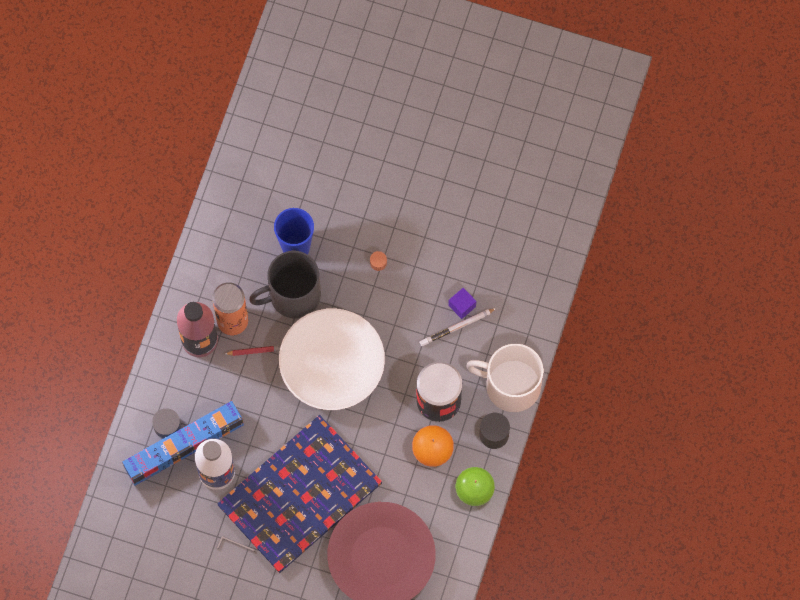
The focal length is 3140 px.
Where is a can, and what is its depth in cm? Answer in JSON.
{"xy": [230, 308], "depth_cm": 513.0}
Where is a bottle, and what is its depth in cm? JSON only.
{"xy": [214, 464], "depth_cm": 506.4}
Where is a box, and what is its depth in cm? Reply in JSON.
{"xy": [182, 443], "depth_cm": 515.8}
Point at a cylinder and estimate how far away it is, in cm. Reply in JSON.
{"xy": [166, 422], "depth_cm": 518.3}
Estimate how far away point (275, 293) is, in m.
5.170
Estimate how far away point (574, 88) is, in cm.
538.7
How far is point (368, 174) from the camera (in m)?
5.341
